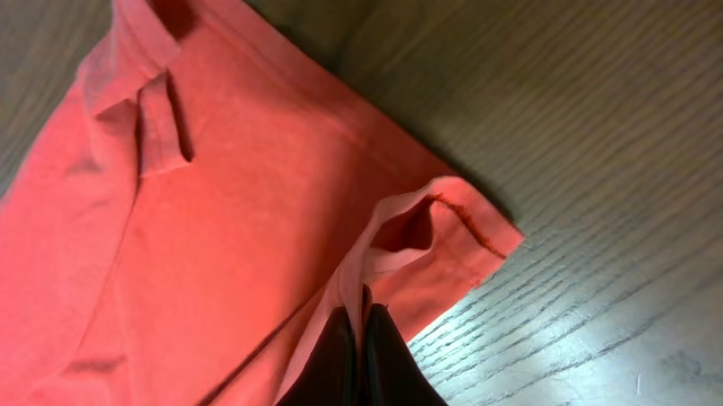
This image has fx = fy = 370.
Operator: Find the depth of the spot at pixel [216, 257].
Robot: The estimated depth of the spot at pixel [216, 257] from the camera is 19.9 cm.
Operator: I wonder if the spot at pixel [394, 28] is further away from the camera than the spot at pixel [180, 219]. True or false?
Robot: False.
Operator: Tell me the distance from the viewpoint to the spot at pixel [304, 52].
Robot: The depth of the spot at pixel [304, 52] is 16.5 cm.
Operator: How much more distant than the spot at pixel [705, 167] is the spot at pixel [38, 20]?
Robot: Measured from the camera, the spot at pixel [38, 20] sits behind the spot at pixel [705, 167] by 4.1 cm.
